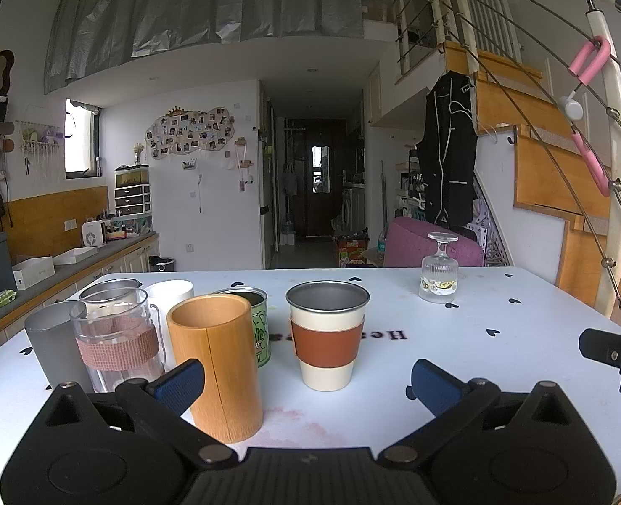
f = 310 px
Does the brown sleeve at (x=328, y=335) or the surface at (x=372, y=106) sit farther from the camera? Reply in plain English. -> My answer is the surface at (x=372, y=106).
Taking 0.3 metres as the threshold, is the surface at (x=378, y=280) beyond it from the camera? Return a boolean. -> true
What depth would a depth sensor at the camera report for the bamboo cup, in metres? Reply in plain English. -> It's roughly 0.214 metres from the lens.
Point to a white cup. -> (x=170, y=293)
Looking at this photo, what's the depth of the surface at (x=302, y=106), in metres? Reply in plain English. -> I'd estimate 3.713 metres.
